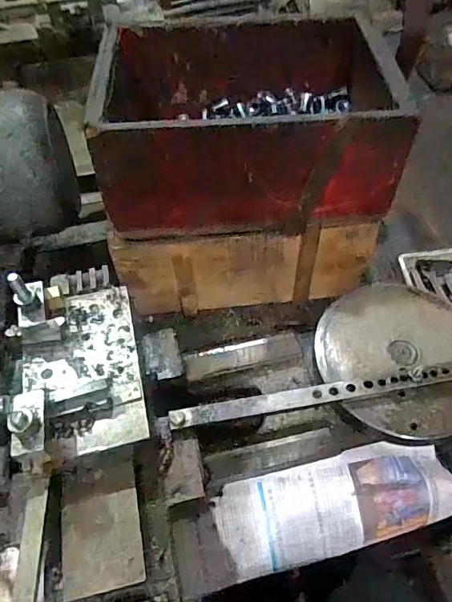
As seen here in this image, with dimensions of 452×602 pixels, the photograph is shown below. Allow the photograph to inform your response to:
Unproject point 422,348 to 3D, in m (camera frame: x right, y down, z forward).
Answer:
(0.217, 0.053, 0.527)

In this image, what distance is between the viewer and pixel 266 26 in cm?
63.7

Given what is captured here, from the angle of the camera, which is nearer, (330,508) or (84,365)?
(84,365)

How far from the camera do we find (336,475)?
1.812 ft

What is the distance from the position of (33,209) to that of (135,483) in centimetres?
36.7

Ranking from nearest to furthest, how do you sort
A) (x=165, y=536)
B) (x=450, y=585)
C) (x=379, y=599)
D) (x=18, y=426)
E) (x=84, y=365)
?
(x=18, y=426) < (x=165, y=536) < (x=84, y=365) < (x=379, y=599) < (x=450, y=585)

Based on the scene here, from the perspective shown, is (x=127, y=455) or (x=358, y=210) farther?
(x=358, y=210)

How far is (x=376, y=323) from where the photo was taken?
0.545 meters

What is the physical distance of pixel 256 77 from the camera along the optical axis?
2.221 feet

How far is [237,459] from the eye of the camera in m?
0.484

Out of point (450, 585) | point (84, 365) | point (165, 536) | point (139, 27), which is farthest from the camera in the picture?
point (450, 585)

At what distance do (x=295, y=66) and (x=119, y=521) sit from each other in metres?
0.615

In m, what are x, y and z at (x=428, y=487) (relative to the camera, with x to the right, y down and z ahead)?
(0.233, 0.216, 0.552)

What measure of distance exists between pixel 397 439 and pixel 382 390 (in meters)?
0.050

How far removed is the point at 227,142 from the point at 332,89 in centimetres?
27.1

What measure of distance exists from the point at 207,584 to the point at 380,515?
21.0 cm

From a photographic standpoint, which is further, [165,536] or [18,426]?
[165,536]

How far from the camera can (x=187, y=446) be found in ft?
1.559

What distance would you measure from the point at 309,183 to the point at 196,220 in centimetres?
14.5

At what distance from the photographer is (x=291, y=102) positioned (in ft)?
2.270

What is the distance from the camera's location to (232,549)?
53.2cm

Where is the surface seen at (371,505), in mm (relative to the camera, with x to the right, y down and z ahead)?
(166, 234, 546)

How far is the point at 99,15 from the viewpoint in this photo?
1.027 metres
